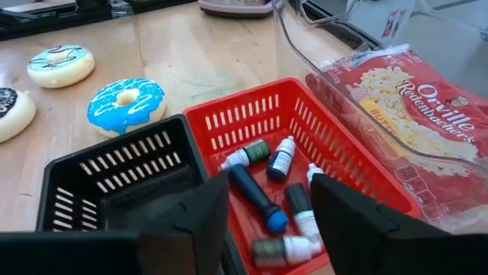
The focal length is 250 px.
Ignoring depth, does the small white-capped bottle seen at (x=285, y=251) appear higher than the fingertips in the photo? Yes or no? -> No
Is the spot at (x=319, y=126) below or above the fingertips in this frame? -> Above
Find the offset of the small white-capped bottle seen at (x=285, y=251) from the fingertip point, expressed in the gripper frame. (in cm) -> 1.8 centimetres to the right; 7.9 centimetres down; 3.8 centimetres forward
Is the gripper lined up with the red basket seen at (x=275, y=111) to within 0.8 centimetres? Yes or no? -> No
